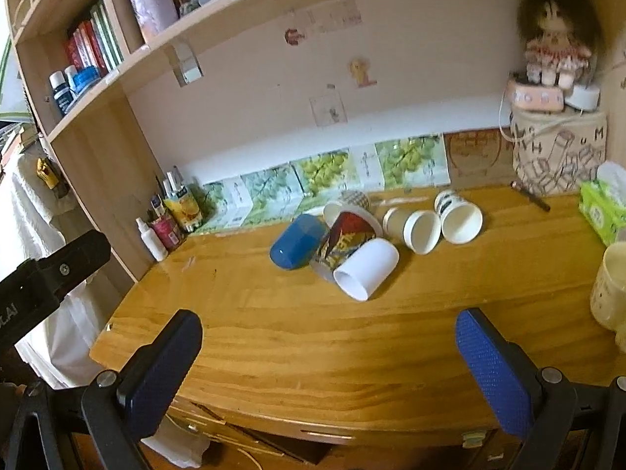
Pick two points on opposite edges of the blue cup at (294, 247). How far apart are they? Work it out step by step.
True size ≈ 11.7 cm
Edge pixels: (278, 267), (319, 219)
Apparent size = sqrt((319 - 278)^2 + (267 - 219)^2) = 63 px
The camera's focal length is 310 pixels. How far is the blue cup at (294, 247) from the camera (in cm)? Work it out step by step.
Distance from the camera = focal length * true size / apparent size = 310 * 11.7 / 63 = 57.6 cm
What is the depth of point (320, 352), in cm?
39.7
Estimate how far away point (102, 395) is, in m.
0.06
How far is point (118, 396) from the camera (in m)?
0.06
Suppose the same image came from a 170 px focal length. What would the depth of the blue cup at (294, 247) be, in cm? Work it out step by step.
Distance from the camera = focal length * true size / apparent size = 170 * 11.7 / 63 = 31.6 cm
